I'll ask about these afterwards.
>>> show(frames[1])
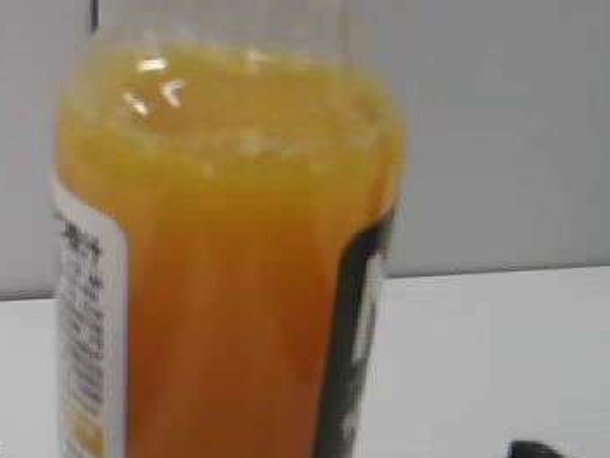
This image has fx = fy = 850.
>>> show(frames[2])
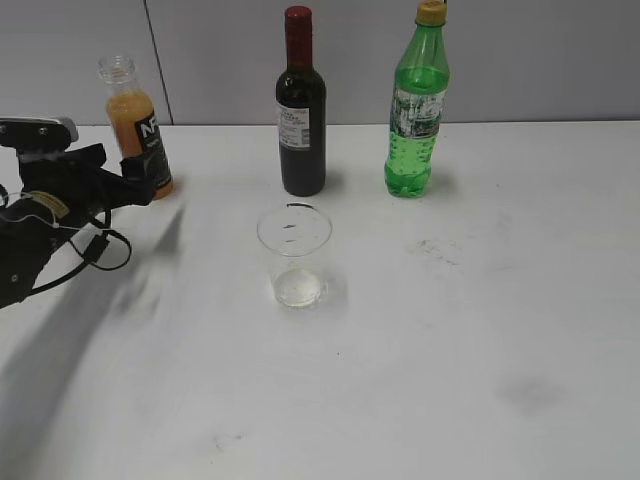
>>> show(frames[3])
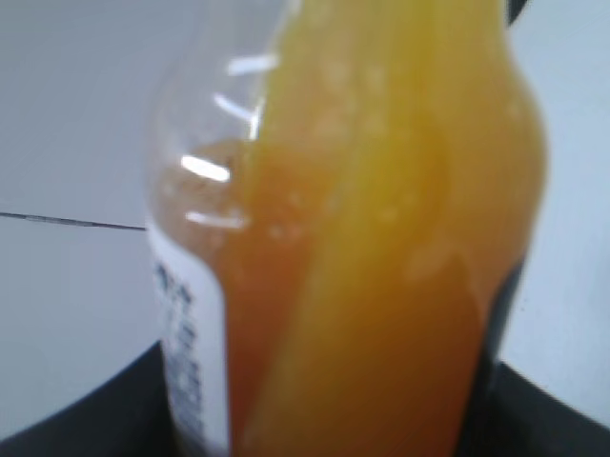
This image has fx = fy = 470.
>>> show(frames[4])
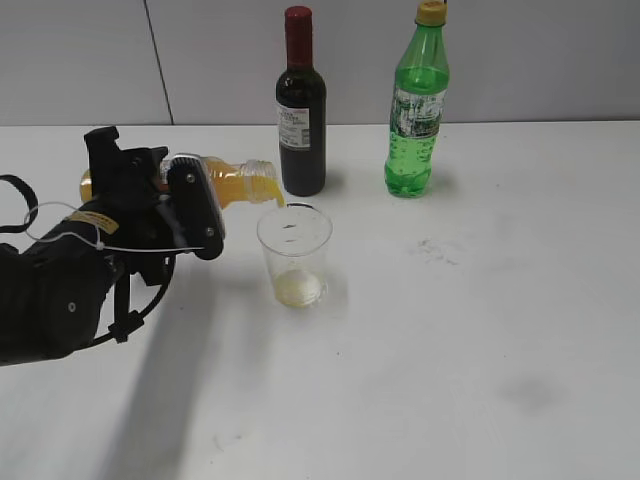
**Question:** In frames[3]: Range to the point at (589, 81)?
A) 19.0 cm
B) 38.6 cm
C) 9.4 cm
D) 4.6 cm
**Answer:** A

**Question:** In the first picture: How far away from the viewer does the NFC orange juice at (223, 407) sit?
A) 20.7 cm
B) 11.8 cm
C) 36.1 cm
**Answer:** B

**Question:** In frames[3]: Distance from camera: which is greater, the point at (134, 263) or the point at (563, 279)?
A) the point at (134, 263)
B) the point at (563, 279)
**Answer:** A

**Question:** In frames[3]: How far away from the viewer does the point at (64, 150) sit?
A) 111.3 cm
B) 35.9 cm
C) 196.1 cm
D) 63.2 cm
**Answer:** B

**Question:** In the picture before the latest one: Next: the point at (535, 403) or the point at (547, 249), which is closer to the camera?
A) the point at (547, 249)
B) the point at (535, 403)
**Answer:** B

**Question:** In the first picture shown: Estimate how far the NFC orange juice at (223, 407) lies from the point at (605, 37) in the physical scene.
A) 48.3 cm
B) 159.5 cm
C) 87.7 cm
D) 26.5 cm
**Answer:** D

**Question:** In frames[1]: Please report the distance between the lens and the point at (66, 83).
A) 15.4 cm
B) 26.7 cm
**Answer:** B

